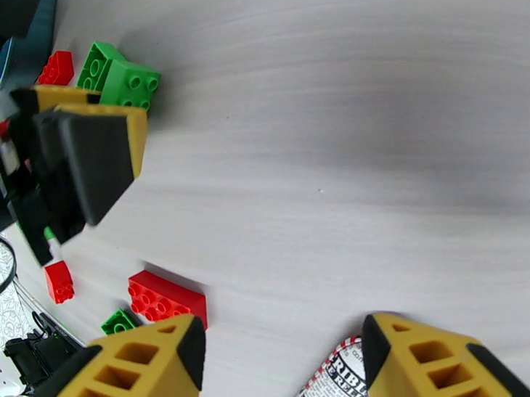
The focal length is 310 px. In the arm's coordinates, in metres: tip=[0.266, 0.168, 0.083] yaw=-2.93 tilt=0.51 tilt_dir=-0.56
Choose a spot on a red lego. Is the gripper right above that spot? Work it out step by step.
Red lego: at (59, 281)
Going straight down, the gripper lands at: (344, 255)
Error right in the image ≈ -0.315 m
Error up in the image ≈ -0.089 m
Image right, in the arm's axes = (cos(yaw), sin(yaw)) = (cos(-2.93), sin(-2.93)) = (-0.978, -0.210)
Image up, in the arm's axes = (-sin(yaw), cos(yaw)) = (0.210, -0.978)
Move = error right × image right + error up × image up = -0.315 × (-0.978, -0.210) + (-0.089) × (0.210, -0.978) = (0.289, 0.153) m
Target = tip + move = (0.266, 0.168) + (0.289, 0.153) = (0.555, 0.321) m
Distance to move = √(0.289² + 0.153²) = 0.327 m
Lined up (within 0.02 m)? 0.327 ≥ 0.02, so no
